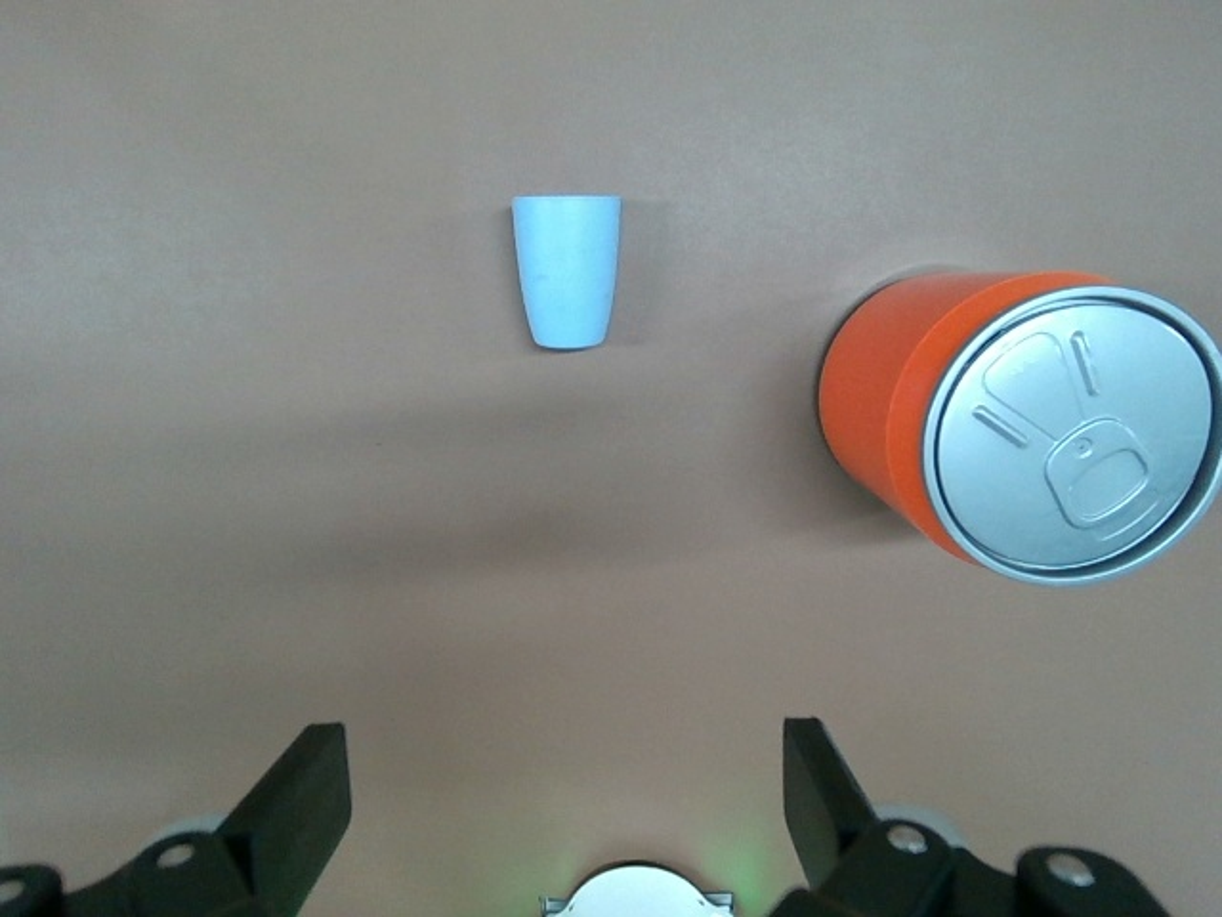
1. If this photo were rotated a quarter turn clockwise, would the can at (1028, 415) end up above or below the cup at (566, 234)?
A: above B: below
B
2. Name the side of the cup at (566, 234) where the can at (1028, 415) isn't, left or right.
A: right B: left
B
